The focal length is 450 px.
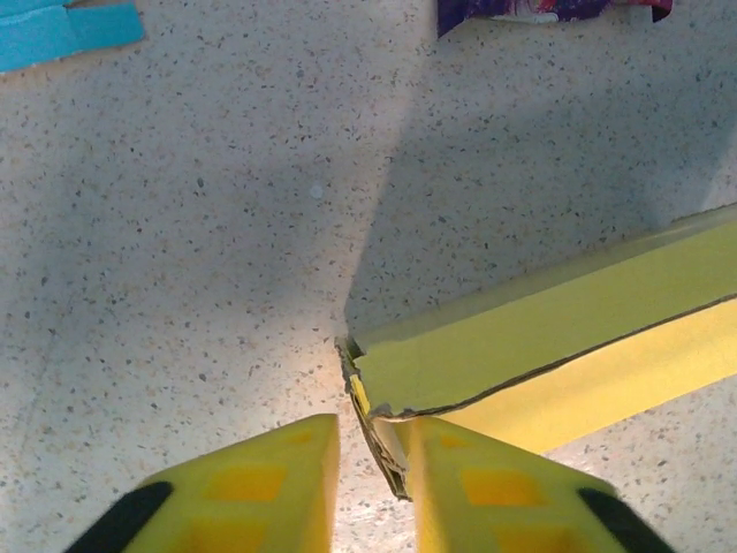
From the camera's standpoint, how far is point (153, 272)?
0.780 feet

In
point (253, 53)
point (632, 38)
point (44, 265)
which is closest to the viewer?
point (44, 265)

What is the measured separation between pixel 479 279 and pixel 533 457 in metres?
0.19

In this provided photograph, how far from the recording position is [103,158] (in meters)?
0.24

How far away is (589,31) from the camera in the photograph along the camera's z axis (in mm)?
281

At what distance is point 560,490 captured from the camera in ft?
0.20

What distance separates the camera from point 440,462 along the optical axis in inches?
2.75

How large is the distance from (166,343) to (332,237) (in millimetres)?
104

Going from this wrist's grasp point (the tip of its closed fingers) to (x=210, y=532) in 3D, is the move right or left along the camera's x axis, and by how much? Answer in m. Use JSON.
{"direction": "left", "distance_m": 0.022}

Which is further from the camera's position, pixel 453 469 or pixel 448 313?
pixel 448 313

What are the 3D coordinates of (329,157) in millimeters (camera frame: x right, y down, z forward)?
(-22, -67, 255)

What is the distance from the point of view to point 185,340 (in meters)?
0.23

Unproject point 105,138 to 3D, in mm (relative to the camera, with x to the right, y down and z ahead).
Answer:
(-145, -75, 244)

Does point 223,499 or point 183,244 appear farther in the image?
point 183,244

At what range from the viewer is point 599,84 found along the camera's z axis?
0.908 ft

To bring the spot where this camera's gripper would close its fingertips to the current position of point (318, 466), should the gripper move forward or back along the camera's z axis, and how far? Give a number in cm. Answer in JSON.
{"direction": "back", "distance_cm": 2.5}

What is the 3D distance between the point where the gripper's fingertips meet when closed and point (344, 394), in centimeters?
15.0

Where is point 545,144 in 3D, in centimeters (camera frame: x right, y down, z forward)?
(10.6, -7.9, 26.8)

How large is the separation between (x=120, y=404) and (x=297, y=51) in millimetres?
218

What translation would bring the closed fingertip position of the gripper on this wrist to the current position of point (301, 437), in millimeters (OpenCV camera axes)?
(-13, -5, -13)

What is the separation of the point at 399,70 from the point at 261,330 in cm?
17.0

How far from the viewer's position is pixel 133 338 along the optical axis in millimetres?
233

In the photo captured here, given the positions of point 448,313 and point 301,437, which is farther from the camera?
point 448,313

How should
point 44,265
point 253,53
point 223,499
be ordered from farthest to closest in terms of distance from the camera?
point 253,53 → point 44,265 → point 223,499

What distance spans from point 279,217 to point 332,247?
0.110 feet

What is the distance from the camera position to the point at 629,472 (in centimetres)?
24.8

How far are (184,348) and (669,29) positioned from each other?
35.5 cm
